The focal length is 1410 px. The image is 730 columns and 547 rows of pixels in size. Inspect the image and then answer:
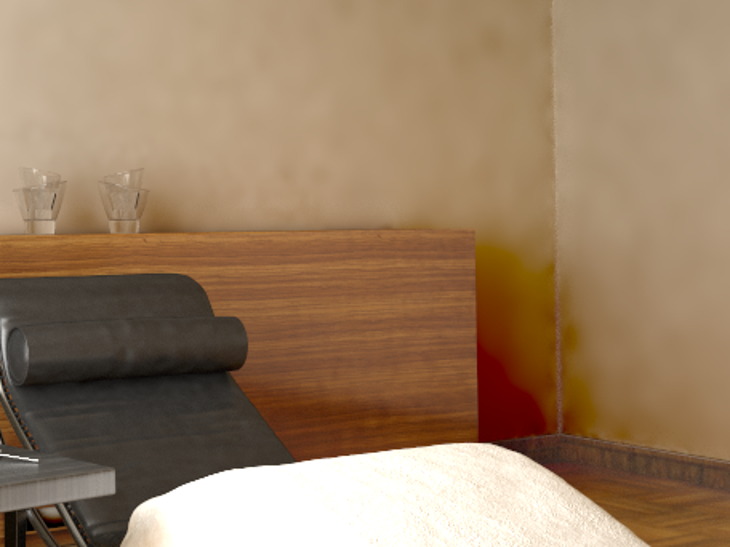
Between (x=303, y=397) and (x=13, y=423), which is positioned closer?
(x=13, y=423)

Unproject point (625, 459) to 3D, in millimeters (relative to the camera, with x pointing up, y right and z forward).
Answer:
(-679, 949, 5318)

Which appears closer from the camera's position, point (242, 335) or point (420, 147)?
point (242, 335)

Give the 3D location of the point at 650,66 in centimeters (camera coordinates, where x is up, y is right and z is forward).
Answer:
(75, 103, 515)

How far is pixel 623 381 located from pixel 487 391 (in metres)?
0.50

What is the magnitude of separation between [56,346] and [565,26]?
3.04 meters

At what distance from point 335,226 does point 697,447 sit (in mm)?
1473

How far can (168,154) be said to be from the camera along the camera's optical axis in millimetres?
4552

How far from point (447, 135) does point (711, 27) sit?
3.29 ft

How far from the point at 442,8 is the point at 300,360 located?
160 cm

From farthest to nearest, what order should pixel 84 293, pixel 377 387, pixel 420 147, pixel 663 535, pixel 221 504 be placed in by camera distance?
pixel 420 147, pixel 377 387, pixel 663 535, pixel 84 293, pixel 221 504

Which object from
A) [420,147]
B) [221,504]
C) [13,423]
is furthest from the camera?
[420,147]

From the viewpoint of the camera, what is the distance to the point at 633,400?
5.28 m

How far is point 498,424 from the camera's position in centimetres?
540

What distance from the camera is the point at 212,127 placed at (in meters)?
4.65

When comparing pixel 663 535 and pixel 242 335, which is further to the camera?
pixel 663 535

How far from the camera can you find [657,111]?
202 inches

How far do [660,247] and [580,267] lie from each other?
1.34 ft

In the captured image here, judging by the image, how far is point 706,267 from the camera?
196 inches

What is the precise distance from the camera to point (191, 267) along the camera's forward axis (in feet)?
13.5

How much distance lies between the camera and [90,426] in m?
3.06

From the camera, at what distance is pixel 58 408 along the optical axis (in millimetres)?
3070

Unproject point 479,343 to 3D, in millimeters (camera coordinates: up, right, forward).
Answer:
(-256, 423, 5344)
